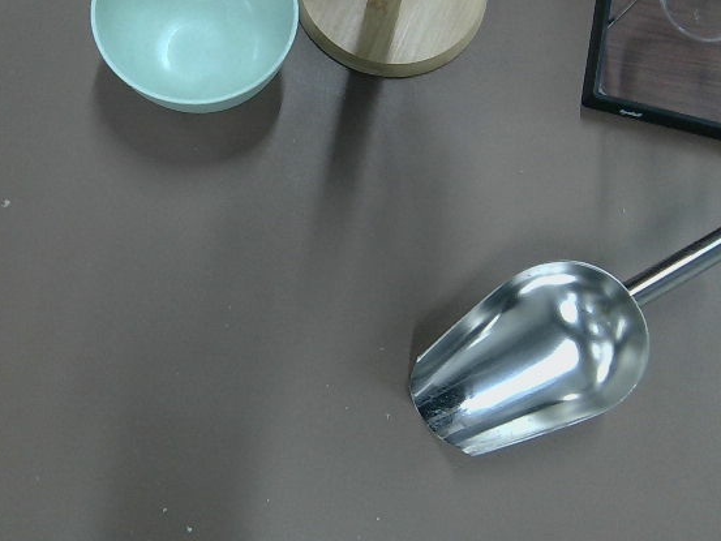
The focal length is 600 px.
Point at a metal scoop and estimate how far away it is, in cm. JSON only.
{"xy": [552, 351], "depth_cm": 38.6}
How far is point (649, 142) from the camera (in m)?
0.449
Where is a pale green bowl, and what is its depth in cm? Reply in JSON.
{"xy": [194, 9], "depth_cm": 44.1}
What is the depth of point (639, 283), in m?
0.378
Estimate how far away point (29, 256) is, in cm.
40.7
